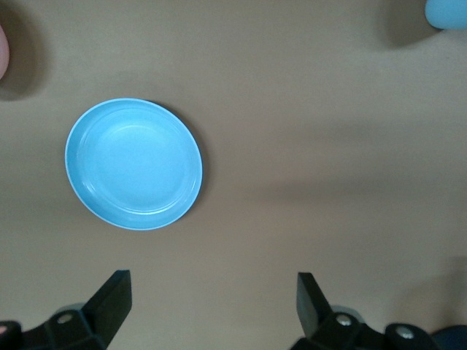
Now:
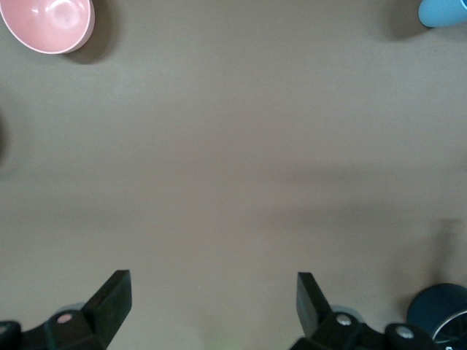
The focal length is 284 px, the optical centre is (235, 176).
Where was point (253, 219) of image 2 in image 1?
[231, 266]
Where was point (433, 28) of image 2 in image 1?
[444, 30]
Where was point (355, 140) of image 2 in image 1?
[348, 172]
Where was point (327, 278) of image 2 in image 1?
hidden
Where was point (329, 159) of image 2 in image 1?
[316, 196]
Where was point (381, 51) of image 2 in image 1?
[376, 62]
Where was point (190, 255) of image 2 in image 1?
[163, 306]
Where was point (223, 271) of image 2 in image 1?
[202, 321]
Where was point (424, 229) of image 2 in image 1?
[433, 267]
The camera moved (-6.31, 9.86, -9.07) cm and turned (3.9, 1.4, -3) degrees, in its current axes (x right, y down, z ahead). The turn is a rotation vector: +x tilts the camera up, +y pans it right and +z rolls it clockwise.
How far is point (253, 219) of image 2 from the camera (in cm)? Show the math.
In image 1: (231, 266)
Lens distortion: small
Corrected for the turn = (231, 266) rotated by (-3.9, -1.4, 3) degrees = (219, 287)
Parallax in y = 287 - 219 = 68 px
Pixels from centre = 287 - 176 = 111 px
Depth = (focal length * move down - pixels from centre * move ahead) / parallax = (284 * 9.86 - 111 * (-9.07)) / 68 = (2800.24 - (-1006.77)) / 68 = 3807.01 / 68 = 56.0 cm
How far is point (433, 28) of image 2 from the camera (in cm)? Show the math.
In image 1: (444, 30)
Lens distortion: small
Corrected for the turn = (444, 30) rotated by (-3.9, -1.4, 3) degrees = (434, 66)
Parallax in y = 66 - 28 = 38 px
Pixels from centre = 66 - 176 = -110 px
Depth = (focal length * move down - pixels from centre * move ahead) / parallax = (284 * 9.86 - (-110) * (-9.07)) / 38 = (2800.24 - 997.7) / 38 = 1802.54 / 38 = 47.4 cm
